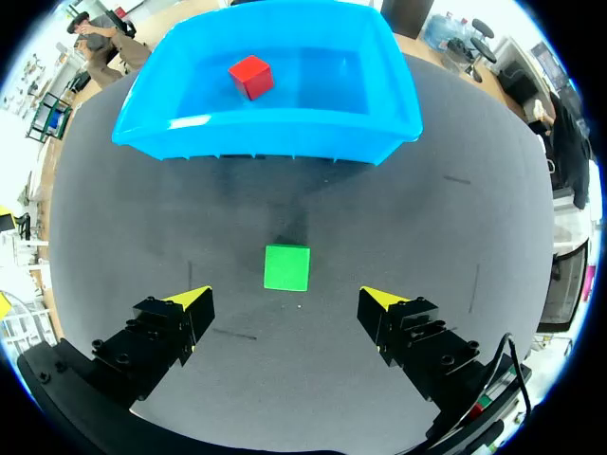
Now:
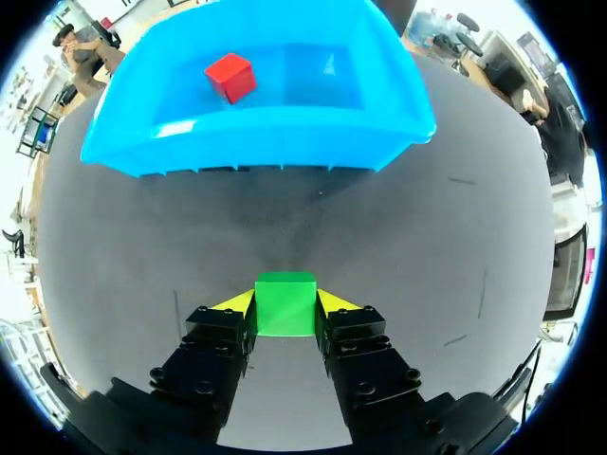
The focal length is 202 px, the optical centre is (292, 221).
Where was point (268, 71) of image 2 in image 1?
[285, 72]
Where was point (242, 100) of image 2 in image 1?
[260, 98]
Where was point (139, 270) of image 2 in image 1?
[156, 245]
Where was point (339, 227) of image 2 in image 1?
[340, 212]
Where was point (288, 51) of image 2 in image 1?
[303, 54]
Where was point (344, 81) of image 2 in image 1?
[352, 85]
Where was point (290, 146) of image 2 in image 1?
[301, 140]
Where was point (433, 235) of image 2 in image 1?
[427, 227]
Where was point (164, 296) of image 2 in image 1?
[178, 269]
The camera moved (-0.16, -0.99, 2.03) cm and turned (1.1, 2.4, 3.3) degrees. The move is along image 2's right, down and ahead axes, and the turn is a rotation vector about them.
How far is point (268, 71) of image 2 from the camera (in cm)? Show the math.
Same point in image 1: (285, 72)
Lens distortion: too large to triangulate
Depth by eye ≈ 15.0 cm
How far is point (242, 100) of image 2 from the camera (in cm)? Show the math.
Same point in image 1: (260, 98)
Lens distortion: too large to triangulate
Depth by eye ≈ 14.8 cm
